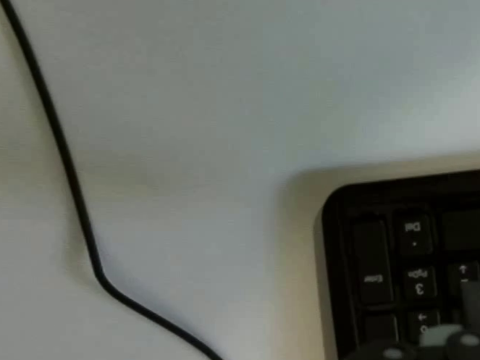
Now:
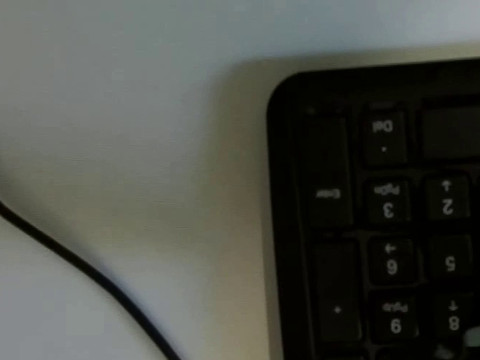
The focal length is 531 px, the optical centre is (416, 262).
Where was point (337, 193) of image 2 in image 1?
[380, 278]
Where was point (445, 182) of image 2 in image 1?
[462, 266]
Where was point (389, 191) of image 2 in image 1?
[419, 275]
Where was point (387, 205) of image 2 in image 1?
[418, 285]
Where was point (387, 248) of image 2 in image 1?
[420, 317]
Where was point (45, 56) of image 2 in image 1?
[143, 176]
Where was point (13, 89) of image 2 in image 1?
[119, 202]
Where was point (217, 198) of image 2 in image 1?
[283, 278]
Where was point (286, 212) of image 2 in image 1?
[341, 292]
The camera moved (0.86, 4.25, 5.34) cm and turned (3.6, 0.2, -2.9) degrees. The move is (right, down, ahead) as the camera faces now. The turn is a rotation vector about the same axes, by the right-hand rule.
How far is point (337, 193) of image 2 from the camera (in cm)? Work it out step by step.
Match in image 1: (380, 278)
Lens distortion: small
Without the rotation = (380, 278) rotated by (-3.6, -0.2, 2.9) degrees = (376, 310)
Shift in y = 310 - 193 = 117 px
Pixels from centre = 310 - 262 = 48 px
Depth = (focal length * move down - pixels from centre * move ahead) / shift = (531 * 4.25 - 48 * 5.34) / 117 = (2256.75 - 256.32) / 117 = 2000.43 / 117 = 17.1 cm
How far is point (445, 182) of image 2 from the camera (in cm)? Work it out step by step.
Match in image 1: (462, 266)
Lens distortion: small
Without the rotation = (462, 266) rotated by (-3.6, -0.2, 2.9) degrees = (459, 302)
Shift in y = 302 - 182 = 120 px
Pixels from centre = 302 - 262 = 40 px
Depth = (focal length * move down - pixels from centre * move ahead) / shift = (531 * 4.25 - 40 * 5.34) / 120 = (2256.75 - 213.6) / 120 = 2043.15 / 120 = 17.0 cm
